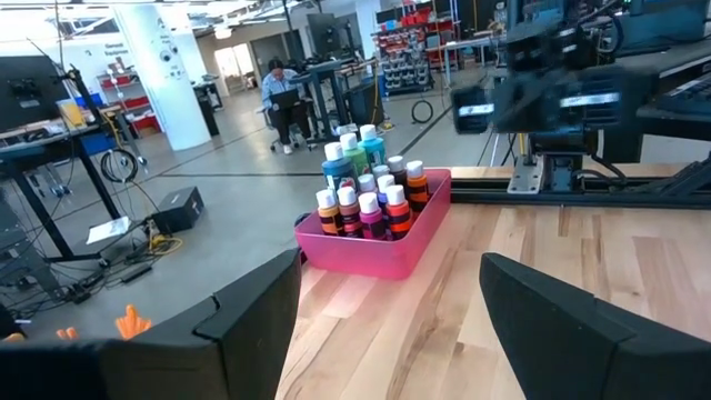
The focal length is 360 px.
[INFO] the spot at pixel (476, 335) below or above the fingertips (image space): below
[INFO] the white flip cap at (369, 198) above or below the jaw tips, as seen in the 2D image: above
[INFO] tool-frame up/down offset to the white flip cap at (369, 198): 4.7 in down
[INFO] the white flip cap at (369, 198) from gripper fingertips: 16.7 in
